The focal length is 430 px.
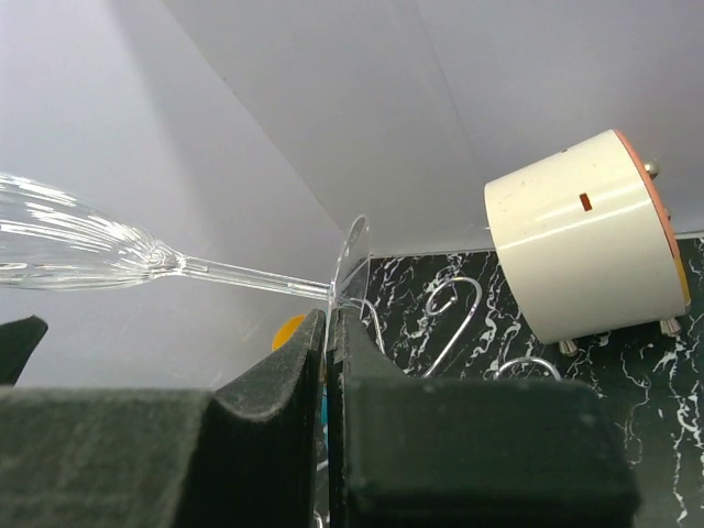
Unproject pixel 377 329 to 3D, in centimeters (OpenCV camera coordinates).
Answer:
(5.0, 12.3, 87.1)

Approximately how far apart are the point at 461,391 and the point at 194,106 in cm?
89.0

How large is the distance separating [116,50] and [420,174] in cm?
56.9

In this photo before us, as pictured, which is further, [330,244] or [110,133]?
[330,244]

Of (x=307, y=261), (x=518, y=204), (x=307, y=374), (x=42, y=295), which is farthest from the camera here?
(x=307, y=261)

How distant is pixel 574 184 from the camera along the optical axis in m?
0.488

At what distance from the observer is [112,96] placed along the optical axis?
0.708m

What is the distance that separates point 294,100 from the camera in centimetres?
83.0

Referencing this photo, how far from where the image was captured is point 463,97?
67.8cm

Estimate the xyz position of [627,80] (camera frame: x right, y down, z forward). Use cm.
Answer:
(35.8, -24.4, 55.7)

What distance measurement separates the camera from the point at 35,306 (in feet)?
2.053

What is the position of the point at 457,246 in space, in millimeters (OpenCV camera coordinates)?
(221, -45, 919)

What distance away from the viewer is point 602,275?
472mm

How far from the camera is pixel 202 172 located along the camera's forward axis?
0.817m

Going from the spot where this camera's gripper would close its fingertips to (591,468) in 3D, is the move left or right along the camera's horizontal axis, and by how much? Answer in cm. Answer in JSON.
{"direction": "right", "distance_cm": 2.5}

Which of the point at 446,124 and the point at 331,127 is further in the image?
the point at 331,127

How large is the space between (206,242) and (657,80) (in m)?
0.743

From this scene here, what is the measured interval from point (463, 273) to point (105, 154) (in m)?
0.670

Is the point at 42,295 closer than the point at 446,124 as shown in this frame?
Yes

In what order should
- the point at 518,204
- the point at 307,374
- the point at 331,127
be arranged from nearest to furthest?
the point at 307,374, the point at 518,204, the point at 331,127

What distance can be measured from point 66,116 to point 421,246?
704mm

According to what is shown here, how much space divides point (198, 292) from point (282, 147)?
0.361 meters

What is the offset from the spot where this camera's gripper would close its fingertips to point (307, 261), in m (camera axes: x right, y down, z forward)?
(-0.096, -0.033, 0.846)

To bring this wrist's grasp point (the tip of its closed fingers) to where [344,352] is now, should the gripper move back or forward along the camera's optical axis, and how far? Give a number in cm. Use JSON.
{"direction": "back", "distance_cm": 4.8}

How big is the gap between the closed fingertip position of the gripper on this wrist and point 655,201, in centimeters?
43.4

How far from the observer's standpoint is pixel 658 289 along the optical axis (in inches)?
18.37

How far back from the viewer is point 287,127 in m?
0.890
